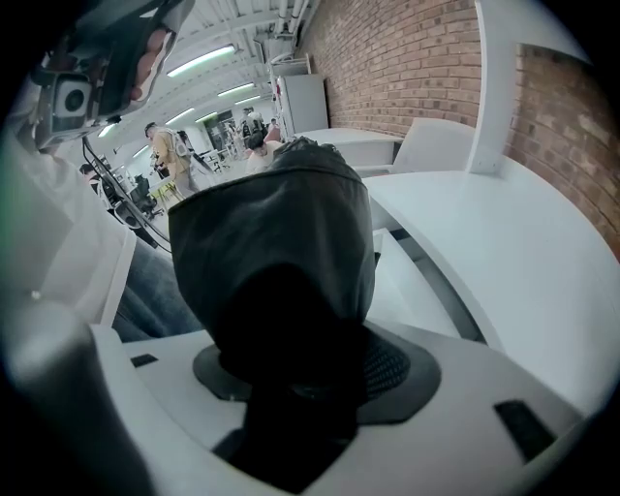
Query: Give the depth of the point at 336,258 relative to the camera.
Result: Around 7.3 cm.
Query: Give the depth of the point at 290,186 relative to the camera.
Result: Around 6.2 cm.
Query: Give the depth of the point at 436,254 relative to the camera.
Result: Around 13.1 cm.
